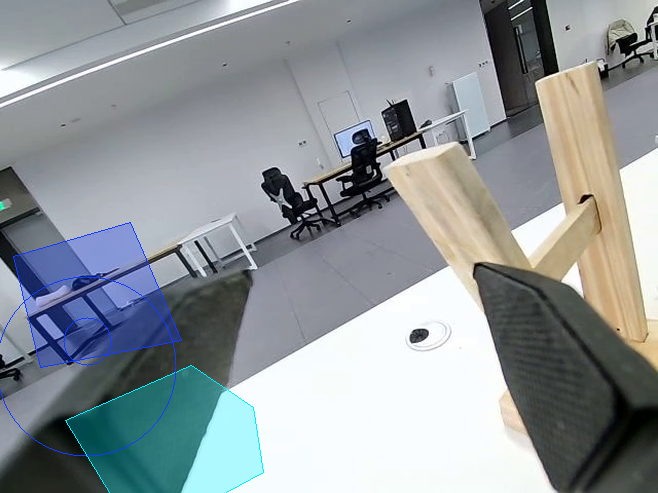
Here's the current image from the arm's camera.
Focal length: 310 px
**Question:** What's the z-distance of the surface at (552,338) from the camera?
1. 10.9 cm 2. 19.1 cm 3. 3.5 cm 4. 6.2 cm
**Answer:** 4

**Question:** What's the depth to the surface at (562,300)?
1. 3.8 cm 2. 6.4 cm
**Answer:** 2

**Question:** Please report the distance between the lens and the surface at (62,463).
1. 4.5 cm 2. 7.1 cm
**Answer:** 1

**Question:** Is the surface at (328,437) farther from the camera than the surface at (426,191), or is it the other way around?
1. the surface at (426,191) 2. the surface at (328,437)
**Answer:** 2

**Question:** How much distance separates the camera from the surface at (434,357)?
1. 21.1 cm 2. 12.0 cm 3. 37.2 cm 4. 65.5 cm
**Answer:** 3

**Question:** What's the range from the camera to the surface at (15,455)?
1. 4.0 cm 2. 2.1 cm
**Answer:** 1

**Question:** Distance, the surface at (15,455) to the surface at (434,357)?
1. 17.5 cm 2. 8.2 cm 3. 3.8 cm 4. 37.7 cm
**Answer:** 4

